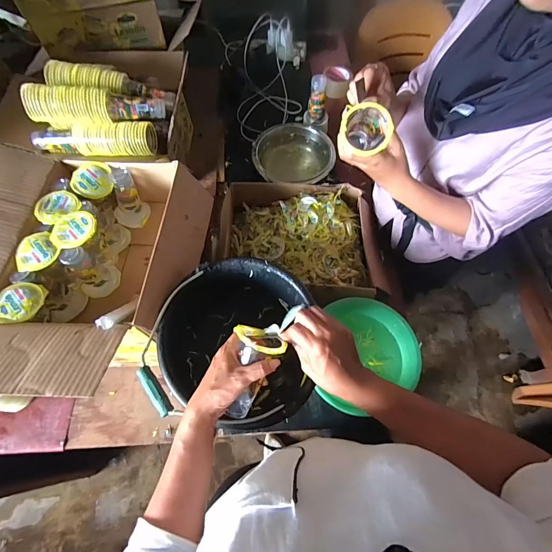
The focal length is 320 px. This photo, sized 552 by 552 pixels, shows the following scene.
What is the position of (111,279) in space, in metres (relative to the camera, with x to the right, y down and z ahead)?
(-0.334, 0.006, 0.655)

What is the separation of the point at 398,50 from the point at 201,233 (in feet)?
3.847

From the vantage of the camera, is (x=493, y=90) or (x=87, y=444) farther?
(x=87, y=444)

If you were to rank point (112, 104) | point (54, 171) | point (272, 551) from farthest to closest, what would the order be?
1. point (112, 104)
2. point (54, 171)
3. point (272, 551)

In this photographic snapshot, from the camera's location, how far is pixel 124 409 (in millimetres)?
688

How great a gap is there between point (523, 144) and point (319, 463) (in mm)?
510

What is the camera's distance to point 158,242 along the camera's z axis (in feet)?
1.820

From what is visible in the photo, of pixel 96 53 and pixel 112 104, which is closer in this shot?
pixel 112 104

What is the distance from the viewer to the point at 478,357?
4.618ft

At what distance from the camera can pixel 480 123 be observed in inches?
19.10

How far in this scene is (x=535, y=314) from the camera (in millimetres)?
1242

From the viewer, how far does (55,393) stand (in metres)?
0.402

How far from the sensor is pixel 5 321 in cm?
49.9

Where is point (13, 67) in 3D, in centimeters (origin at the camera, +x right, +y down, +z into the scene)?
(-76.4, -60.7, 93.8)

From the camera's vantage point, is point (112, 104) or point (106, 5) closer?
point (112, 104)

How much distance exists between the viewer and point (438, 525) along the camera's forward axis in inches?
8.92

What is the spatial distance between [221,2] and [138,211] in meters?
1.040

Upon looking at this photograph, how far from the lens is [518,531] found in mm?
221

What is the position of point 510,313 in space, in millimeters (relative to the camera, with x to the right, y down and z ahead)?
(1098, 174, 1508)

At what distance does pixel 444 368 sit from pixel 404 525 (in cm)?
134.0

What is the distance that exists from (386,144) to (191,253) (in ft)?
1.285

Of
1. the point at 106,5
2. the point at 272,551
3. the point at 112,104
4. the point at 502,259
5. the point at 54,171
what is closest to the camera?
the point at 272,551

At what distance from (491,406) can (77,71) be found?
1759 millimetres
